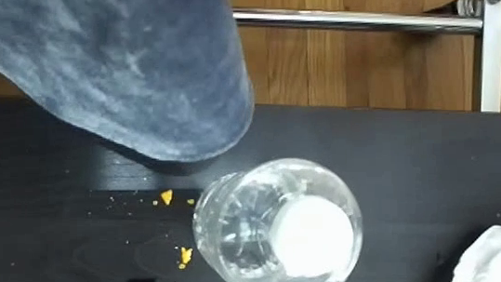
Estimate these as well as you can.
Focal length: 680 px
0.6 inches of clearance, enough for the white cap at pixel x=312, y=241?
No
